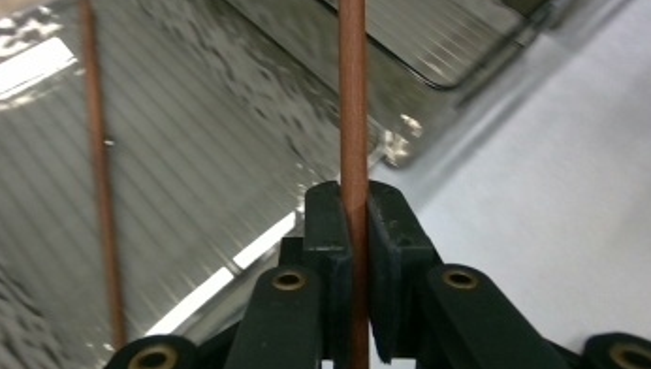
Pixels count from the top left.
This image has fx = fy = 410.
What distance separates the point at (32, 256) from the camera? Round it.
Somewhere near 8 inches.

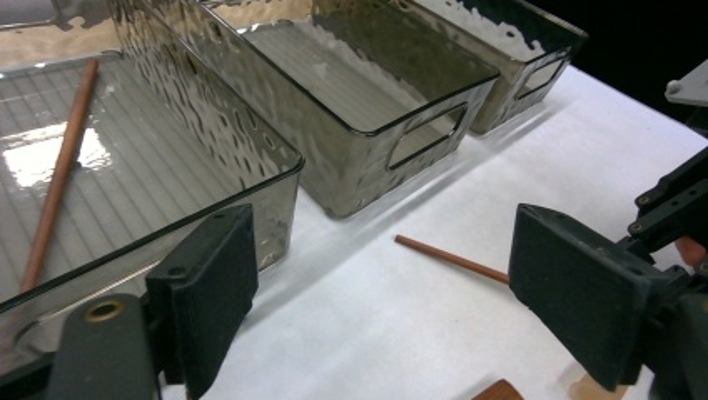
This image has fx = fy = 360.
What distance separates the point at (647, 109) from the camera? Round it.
Somewhere near 18 inches.

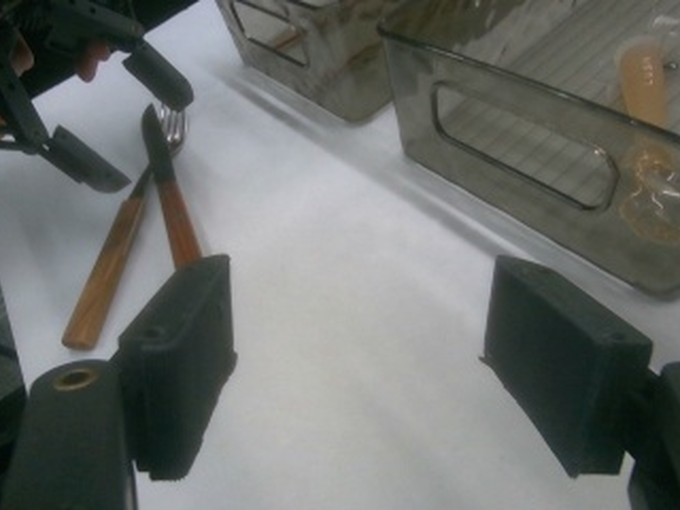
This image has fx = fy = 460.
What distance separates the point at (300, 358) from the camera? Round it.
Somewhere near 8 inches.

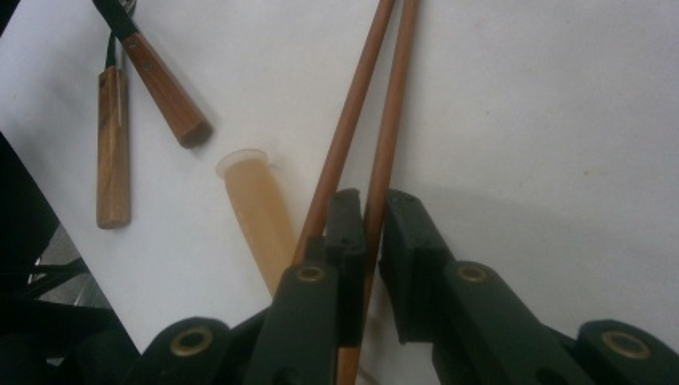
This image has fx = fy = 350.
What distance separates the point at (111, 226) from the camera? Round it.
Somewhere near 7 inches.

